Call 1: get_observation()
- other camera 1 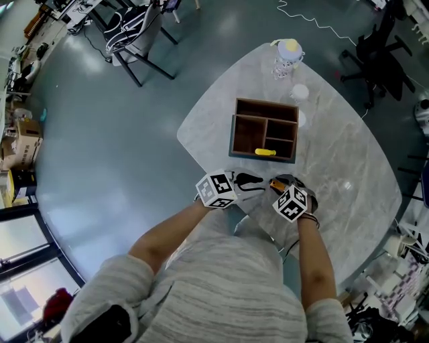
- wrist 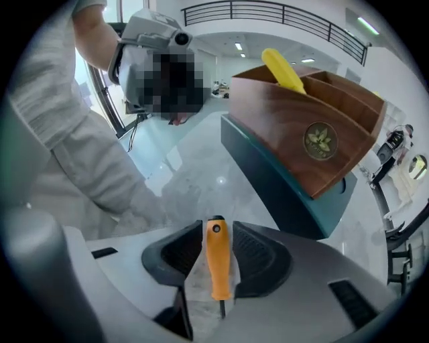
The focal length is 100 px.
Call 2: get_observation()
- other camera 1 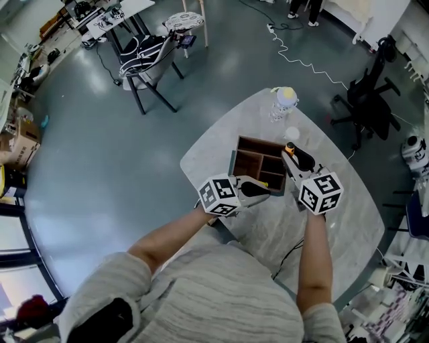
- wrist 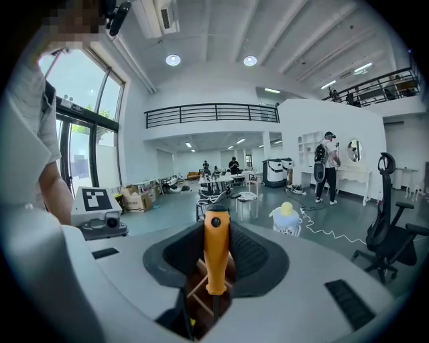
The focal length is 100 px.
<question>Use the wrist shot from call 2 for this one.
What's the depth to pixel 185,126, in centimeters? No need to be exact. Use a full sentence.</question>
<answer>The distance from the camera to pixel 185,126 comes out to 363 centimetres.</answer>
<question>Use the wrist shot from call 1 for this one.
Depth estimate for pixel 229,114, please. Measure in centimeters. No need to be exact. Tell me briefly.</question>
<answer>Pixel 229,114 sits 18 centimetres from the camera.</answer>
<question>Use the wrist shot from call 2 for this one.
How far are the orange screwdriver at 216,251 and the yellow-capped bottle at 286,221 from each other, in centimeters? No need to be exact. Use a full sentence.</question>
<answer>Taking depth into account, the orange screwdriver at 216,251 and the yellow-capped bottle at 286,221 are 27 centimetres apart.</answer>
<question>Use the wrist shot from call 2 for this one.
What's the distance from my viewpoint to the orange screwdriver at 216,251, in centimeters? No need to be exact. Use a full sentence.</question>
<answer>From the lens, the orange screwdriver at 216,251 is about 9 centimetres away.</answer>
